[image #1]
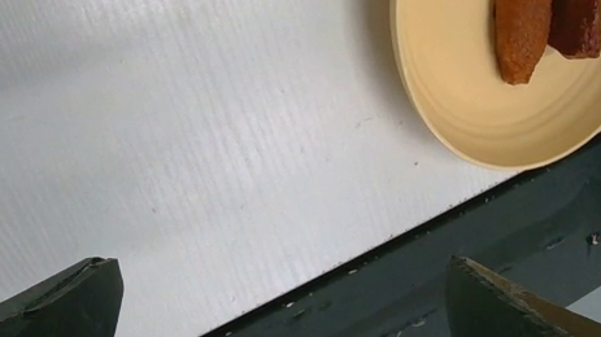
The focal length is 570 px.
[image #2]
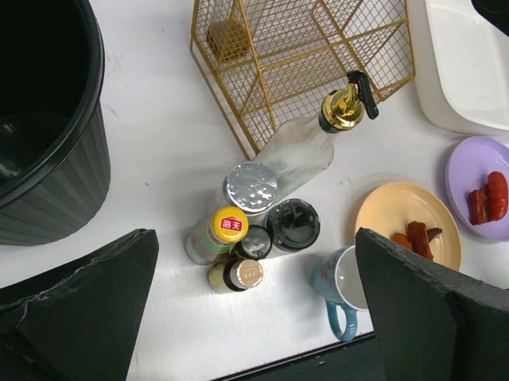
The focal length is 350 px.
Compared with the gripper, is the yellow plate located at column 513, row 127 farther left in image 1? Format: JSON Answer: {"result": false}
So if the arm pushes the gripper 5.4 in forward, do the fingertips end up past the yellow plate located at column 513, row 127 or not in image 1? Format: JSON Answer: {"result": false}
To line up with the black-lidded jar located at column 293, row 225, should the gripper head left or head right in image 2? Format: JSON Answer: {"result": "right"}
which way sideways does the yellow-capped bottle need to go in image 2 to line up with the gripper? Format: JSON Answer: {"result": "right"}
